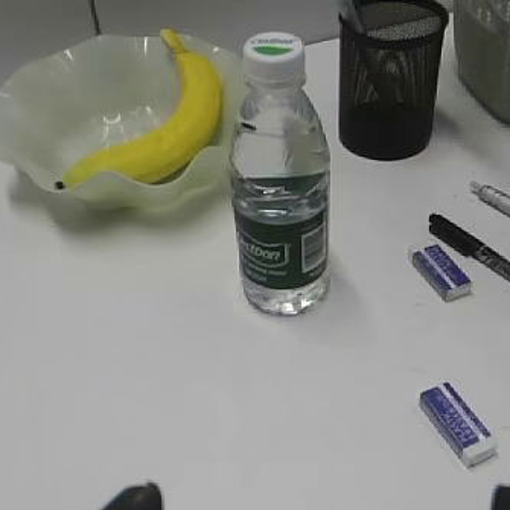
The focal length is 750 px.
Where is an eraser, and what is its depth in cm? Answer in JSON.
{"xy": [455, 422], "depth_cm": 41.7}
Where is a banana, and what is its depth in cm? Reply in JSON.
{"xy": [148, 159], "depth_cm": 55.7}
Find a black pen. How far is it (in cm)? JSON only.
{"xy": [452, 235], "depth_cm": 52.9}
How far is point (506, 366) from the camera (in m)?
0.458
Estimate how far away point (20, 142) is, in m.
0.573
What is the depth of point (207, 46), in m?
0.626
